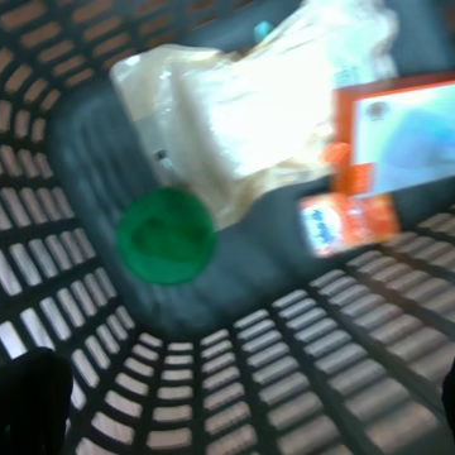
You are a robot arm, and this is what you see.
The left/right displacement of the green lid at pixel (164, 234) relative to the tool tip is 59 mm to the left.
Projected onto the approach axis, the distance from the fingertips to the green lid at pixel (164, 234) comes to 170 mm.
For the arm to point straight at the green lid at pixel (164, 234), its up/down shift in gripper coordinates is 50 mm down.
